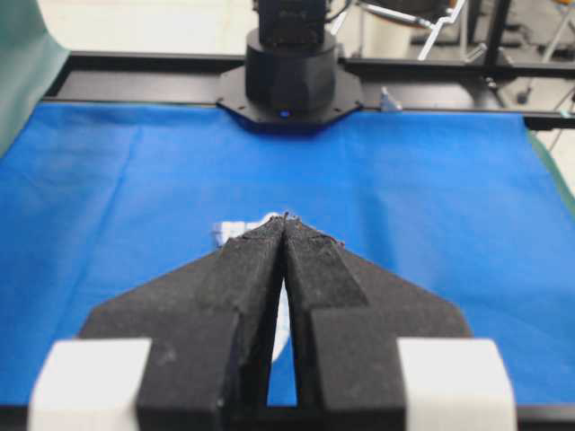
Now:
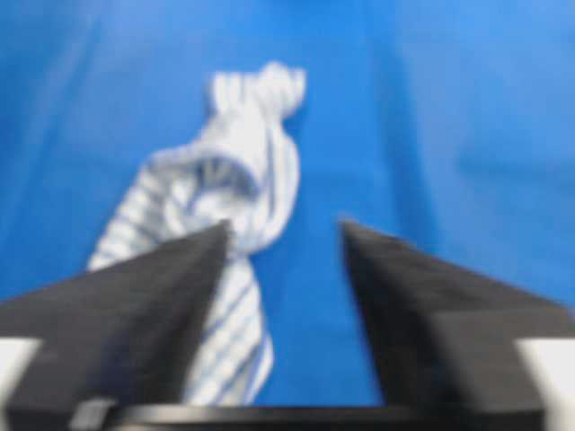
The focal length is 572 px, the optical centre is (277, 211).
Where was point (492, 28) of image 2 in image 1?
[460, 177]
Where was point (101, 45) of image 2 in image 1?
[121, 196]
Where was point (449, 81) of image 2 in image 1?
[424, 222]
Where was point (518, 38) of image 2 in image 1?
[483, 185]
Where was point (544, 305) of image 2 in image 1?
on the gripper
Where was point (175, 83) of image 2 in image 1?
[186, 227]
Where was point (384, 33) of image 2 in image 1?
[367, 183]
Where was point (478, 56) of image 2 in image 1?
[448, 200]
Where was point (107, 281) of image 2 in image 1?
on the gripper
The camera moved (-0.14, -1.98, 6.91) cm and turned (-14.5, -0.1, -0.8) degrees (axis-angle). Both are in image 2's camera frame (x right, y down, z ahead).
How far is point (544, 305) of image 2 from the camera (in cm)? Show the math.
In image 1: it moves with the camera, so can't triangulate
Depth ≈ 9.3 cm
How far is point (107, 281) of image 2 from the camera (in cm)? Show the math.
In image 1: it moves with the camera, so can't triangulate
Depth ≈ 11.3 cm
